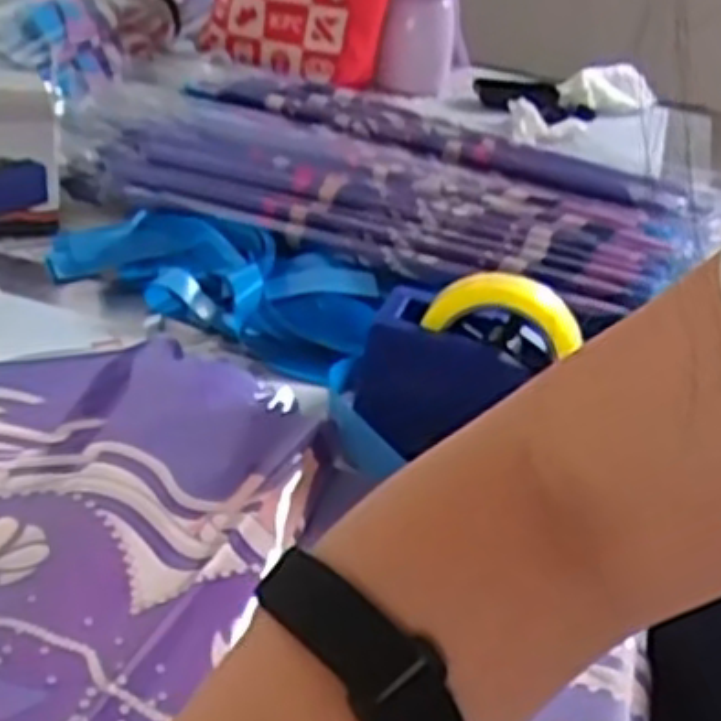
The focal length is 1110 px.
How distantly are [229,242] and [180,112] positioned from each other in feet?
0.783

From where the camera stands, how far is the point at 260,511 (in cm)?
65.5

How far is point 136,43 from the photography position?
1.384m

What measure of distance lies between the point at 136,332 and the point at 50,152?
21.9 centimetres

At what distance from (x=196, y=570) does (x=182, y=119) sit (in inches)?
24.00

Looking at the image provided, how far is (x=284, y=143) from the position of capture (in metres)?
1.081

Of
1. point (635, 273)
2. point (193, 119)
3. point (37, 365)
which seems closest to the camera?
point (37, 365)

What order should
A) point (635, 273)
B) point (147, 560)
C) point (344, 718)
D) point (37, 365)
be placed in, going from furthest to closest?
point (635, 273) → point (37, 365) → point (147, 560) → point (344, 718)

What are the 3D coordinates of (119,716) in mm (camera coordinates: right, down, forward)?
(-112, 166, 520)

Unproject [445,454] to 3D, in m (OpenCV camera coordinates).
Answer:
(0.026, 0.029, 0.347)

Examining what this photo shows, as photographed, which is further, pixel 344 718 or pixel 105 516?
pixel 105 516

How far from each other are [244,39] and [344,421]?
0.819 meters

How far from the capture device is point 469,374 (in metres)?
0.742

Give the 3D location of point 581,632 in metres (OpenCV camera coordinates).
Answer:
(0.065, 0.080, 0.331)

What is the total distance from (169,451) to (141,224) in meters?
0.298

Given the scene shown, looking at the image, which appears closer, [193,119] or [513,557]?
[513,557]

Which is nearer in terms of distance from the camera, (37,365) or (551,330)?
(551,330)

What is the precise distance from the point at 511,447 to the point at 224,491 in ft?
1.227

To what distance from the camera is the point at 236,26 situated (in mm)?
1479

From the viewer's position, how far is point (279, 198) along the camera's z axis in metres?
0.984

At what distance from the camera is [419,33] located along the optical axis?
1.519m

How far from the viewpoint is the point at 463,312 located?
73.8 cm

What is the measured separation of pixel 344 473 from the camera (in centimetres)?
73.7
